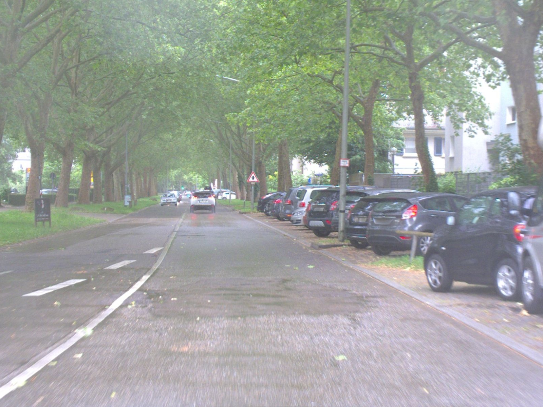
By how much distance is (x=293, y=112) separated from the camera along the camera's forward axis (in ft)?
211

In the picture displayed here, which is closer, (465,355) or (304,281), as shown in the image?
(465,355)

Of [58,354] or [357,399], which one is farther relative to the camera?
[58,354]

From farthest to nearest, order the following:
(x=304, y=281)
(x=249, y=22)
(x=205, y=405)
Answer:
(x=249, y=22) → (x=304, y=281) → (x=205, y=405)

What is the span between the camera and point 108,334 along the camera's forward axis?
12.3m

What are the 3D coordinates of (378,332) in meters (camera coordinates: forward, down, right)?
(12.91, 1.42, 1.19)

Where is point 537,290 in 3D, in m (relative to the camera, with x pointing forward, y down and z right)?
(14.39, 1.07, 3.30)

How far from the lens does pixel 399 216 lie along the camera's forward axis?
2600cm

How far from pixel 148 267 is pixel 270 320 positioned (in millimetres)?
10338

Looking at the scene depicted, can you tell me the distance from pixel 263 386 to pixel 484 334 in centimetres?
415

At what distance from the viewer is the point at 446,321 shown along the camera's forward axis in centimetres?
1393

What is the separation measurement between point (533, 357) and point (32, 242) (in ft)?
89.1

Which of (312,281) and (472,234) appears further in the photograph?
(312,281)

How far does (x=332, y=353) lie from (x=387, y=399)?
2.60 metres

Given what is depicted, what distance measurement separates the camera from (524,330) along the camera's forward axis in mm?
12880

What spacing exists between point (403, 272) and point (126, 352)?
1131cm

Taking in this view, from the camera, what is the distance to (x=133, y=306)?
15907mm

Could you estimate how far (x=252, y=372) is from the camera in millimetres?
9926

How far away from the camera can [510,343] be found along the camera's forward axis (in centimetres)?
1200

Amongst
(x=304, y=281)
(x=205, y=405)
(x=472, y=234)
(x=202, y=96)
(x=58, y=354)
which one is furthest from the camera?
(x=202, y=96)

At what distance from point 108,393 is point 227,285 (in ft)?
33.7

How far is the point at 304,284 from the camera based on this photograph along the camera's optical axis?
19.4 metres

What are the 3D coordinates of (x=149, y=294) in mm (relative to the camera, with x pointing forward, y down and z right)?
(17533, 1360, -1841)
